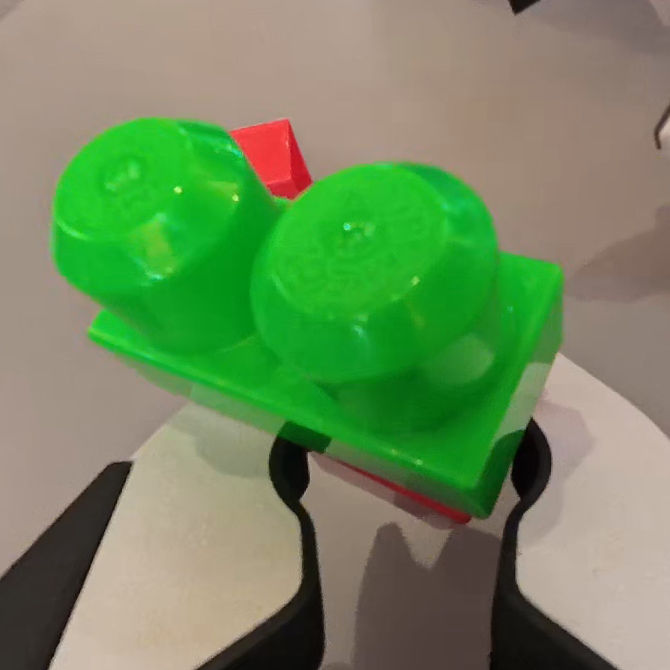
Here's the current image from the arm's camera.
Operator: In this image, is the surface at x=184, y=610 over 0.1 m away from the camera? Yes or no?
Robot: no
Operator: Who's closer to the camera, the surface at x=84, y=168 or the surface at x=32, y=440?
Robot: the surface at x=84, y=168
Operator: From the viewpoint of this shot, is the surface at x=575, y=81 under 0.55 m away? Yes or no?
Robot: yes
